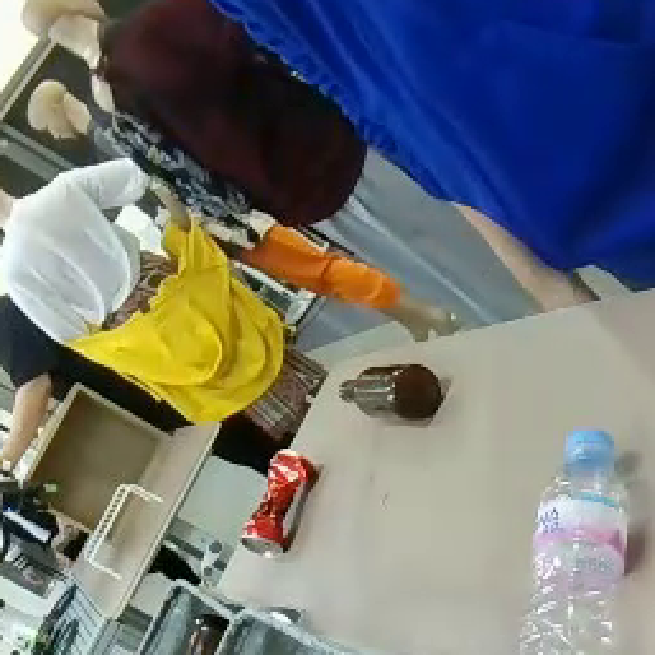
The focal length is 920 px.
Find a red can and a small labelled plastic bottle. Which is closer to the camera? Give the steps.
Red can: pixel (294, 475), depth: about 107.1 cm
Small labelled plastic bottle: pixel (582, 531), depth: about 49.5 cm
Comparison: 49.5 < 107.1
Closer to the camera: small labelled plastic bottle
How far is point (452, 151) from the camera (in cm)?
66.2
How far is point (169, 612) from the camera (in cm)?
104.9
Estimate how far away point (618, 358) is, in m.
0.63
